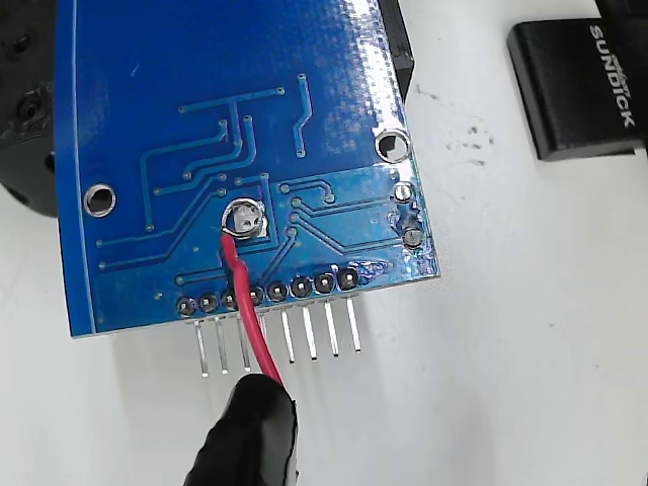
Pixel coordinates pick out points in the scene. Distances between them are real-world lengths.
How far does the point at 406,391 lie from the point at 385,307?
0.03 m

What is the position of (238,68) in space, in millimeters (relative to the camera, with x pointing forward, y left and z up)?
(166, 26, 43)

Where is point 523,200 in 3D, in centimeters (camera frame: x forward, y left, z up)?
(24.1, -6.4, 1.6)

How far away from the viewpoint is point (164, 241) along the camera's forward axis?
0.16 metres

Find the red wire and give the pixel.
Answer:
(248, 314)

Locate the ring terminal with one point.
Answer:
(243, 216)

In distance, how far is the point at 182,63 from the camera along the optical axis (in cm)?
16.6

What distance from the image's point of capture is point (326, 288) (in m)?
0.15

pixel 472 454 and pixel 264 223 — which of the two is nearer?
pixel 264 223

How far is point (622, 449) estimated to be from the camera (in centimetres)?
22.4

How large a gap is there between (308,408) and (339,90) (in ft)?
0.36

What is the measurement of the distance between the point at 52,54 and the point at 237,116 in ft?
0.20

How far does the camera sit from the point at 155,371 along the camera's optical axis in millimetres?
227

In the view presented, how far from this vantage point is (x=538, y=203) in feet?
0.79

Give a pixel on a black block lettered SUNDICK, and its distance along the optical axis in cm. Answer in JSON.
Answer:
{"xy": [577, 86], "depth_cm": 23.5}

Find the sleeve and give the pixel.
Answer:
(248, 440)

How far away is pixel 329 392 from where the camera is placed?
227mm

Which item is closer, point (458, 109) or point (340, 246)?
point (340, 246)

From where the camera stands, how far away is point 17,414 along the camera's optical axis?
22.2 cm

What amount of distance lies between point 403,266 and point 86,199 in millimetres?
76
